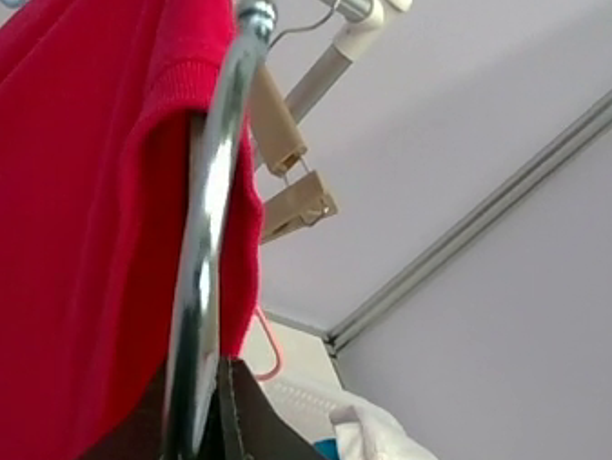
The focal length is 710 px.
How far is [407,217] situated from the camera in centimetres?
109.7

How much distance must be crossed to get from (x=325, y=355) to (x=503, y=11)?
22.79 inches

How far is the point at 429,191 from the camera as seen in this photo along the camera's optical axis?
1.07m

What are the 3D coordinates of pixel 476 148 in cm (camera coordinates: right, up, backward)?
(23.6, 11.3, -103.7)

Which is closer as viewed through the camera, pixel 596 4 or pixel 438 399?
pixel 596 4

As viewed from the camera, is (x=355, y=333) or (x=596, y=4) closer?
(x=596, y=4)

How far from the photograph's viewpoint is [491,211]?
1127mm

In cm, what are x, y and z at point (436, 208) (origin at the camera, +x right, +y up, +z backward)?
(19.4, 3.1, -110.6)

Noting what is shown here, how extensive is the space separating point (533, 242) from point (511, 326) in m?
0.13

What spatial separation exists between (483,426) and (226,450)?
1006 millimetres

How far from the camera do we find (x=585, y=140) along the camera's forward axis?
3.505 ft

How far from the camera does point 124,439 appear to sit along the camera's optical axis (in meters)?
0.09

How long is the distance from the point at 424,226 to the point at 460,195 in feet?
0.23

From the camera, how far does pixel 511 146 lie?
105.9 centimetres

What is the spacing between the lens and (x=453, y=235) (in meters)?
1.16

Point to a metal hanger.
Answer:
(211, 255)

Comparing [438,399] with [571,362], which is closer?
[571,362]

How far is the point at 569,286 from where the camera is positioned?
101.7 centimetres
